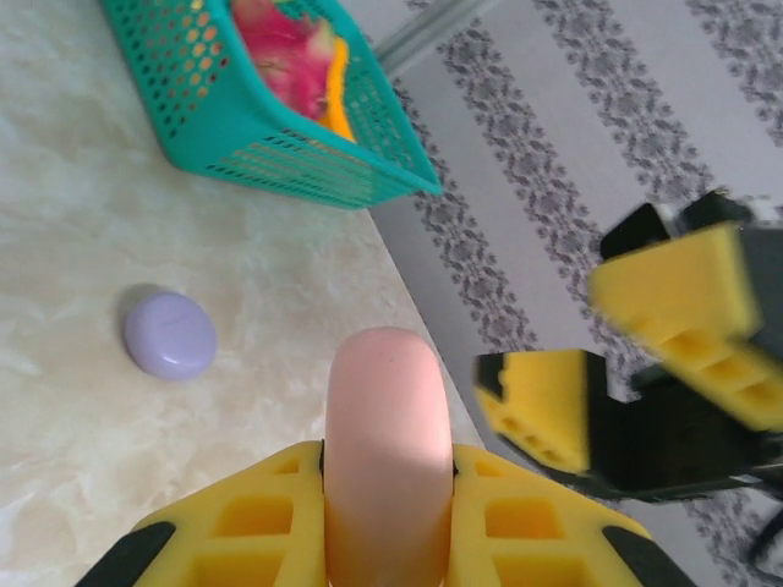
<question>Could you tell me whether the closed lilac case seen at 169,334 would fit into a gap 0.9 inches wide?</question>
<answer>No.</answer>
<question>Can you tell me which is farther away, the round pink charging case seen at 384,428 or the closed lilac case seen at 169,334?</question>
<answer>closed lilac case</answer>
